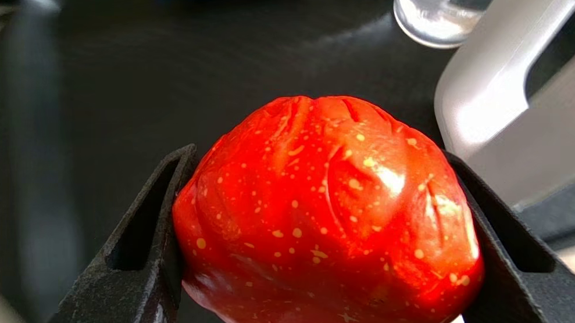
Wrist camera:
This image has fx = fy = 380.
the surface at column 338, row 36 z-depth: 30.7 centimeters.
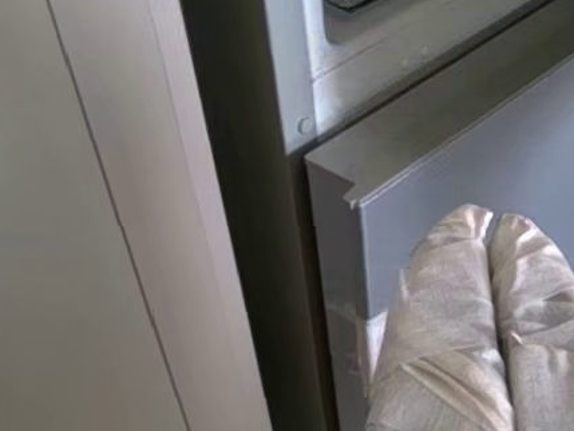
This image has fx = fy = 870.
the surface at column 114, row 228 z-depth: 50.0 centimeters.
